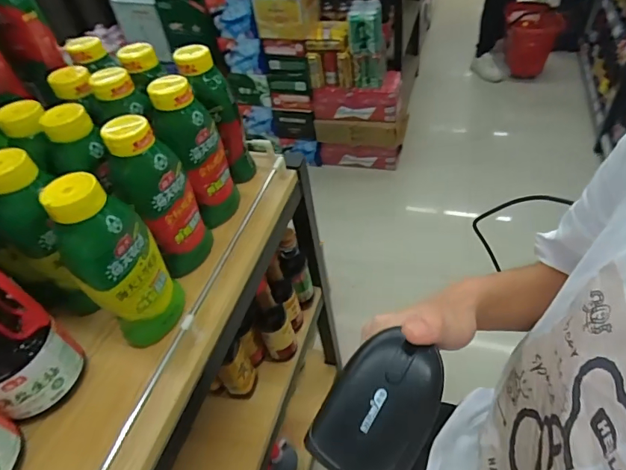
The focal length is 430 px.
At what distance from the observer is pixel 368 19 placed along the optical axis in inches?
59.26

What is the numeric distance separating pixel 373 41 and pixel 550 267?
1379 millimetres

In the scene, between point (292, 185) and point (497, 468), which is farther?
point (292, 185)

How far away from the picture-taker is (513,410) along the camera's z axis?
14.57 inches

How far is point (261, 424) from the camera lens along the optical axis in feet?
2.96

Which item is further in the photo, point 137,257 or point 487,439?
point 137,257

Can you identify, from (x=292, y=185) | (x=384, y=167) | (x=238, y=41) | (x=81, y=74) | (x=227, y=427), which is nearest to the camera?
(x=81, y=74)

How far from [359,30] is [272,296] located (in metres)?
1.13

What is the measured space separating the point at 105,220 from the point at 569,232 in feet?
1.51

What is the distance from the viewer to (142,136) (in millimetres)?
529

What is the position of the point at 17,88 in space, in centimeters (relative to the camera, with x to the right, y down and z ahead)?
(-41.6, -21.0, 64.8)

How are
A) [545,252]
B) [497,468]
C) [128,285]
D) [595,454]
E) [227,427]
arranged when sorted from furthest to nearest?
[227,427] > [128,285] > [545,252] > [497,468] > [595,454]

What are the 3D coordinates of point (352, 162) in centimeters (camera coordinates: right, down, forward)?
(18.9, -34.6, 202.2)

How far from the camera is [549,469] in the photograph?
0.988 ft

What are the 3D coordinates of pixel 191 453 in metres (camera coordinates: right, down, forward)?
(-0.217, 0.396, 0.847)

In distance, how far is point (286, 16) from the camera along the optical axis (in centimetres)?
161.5

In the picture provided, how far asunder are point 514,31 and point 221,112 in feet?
7.05

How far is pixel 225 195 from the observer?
2.307ft

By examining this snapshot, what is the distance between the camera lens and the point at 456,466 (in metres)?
0.48

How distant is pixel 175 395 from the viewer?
55.7cm

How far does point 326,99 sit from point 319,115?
8.7 centimetres

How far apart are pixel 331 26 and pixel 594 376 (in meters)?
1.66

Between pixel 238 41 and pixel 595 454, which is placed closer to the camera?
pixel 595 454
